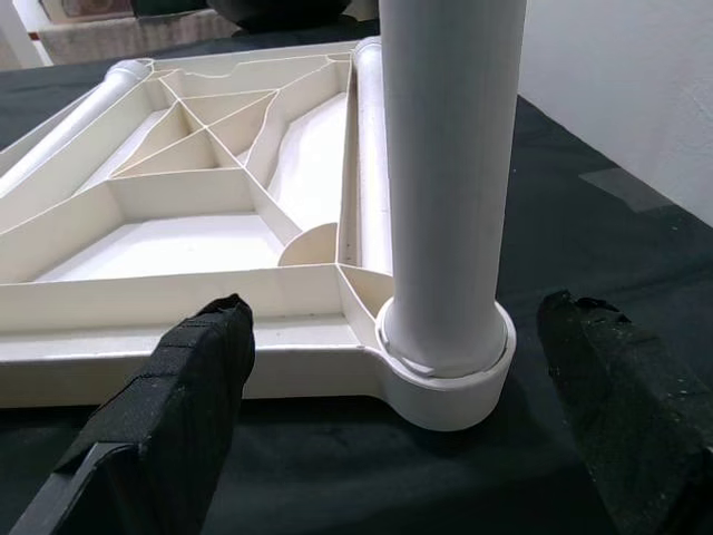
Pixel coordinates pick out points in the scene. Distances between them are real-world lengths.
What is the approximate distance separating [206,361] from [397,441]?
0.118 m

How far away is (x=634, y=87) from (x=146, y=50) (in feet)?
3.283

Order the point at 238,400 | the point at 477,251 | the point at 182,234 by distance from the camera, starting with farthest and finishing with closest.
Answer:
the point at 182,234, the point at 477,251, the point at 238,400

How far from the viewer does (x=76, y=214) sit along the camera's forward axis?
0.883 ft

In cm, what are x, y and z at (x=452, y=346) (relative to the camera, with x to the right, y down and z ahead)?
(3.0, 2.6, 14.6)

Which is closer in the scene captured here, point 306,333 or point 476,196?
point 476,196

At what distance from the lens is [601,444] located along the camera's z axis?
0.255ft

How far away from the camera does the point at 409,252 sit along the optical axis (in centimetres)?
13.1

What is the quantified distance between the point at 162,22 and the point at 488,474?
1101 millimetres

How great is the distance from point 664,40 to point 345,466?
0.338 metres

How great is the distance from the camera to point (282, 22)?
0.798 metres

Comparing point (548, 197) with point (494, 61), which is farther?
point (548, 197)

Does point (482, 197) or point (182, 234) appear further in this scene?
point (182, 234)

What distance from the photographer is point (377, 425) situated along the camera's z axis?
182 millimetres

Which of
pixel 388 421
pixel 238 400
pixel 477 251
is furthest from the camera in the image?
pixel 388 421

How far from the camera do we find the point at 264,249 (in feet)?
0.866

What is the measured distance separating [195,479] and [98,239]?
0.261 meters

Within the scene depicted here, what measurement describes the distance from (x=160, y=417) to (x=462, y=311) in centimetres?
9.6

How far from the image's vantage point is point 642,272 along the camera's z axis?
0.243m

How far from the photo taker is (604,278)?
0.243 metres

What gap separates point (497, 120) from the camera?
0.108 meters

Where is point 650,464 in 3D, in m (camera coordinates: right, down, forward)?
(0.041, 0.028, 0.065)

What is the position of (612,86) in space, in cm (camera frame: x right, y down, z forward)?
(19.9, -14.2, 35.8)
